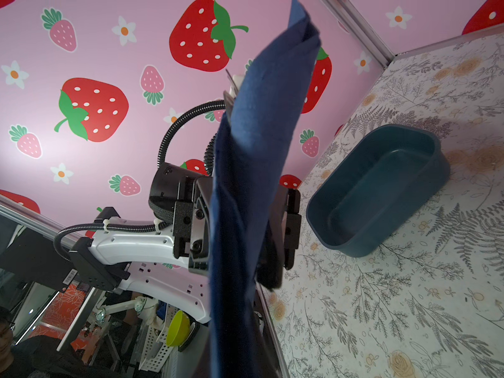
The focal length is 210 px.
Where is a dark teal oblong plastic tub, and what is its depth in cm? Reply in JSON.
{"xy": [394, 169], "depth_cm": 42.6}
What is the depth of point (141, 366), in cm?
84.1
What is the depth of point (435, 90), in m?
0.45
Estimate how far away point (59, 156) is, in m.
0.65
